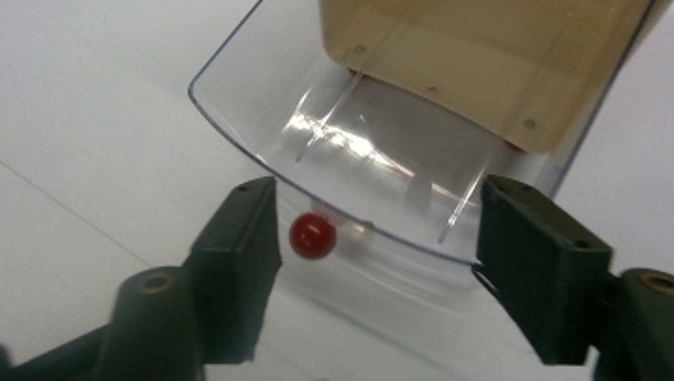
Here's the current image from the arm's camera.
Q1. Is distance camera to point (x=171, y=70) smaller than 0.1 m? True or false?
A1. False.

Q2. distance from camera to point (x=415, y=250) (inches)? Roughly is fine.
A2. 7 in.

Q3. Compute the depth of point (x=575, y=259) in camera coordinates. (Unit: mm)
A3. 68 mm.

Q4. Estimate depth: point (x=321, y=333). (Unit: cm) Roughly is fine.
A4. 17 cm.

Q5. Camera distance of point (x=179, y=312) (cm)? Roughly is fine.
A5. 6 cm.

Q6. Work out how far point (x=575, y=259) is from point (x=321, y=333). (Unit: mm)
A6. 120 mm.

